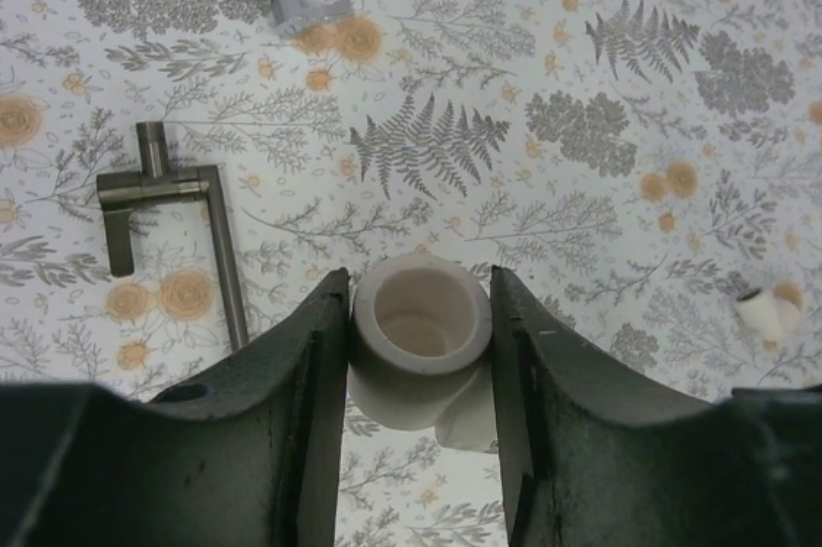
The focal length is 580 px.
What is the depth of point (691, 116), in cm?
62.9
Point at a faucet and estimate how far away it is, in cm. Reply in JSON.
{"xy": [125, 192], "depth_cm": 41.1}
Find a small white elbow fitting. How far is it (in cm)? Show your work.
Position in the image: (771, 316)
Edges: (755, 331), (776, 295)
Apparent size = √((776 − 755)² + (331 − 295)²) = 42 px
Physical size ≈ 4.1 cm
Distance = focal length × physical size ÷ apparent size = 580 × 4.1 ÷ 42 = 56.6 cm
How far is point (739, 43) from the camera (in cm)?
67.4
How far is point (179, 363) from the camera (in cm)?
42.5
